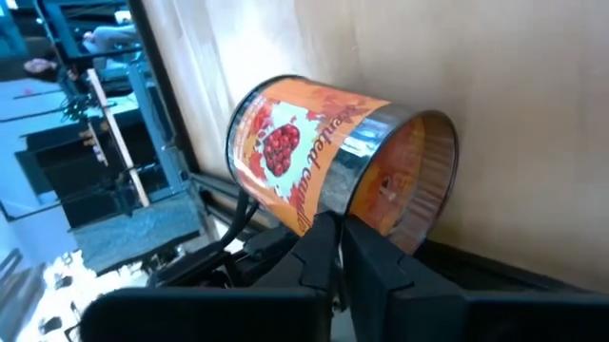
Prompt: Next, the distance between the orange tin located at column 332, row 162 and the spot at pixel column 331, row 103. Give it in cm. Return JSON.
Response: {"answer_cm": 3.1}

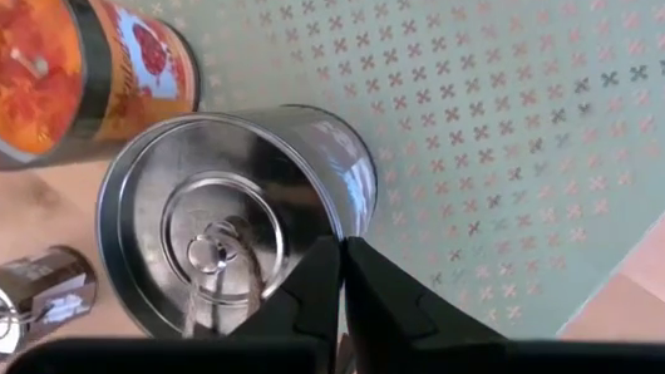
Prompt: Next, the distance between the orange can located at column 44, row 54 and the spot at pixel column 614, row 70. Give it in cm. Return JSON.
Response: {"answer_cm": 24.0}

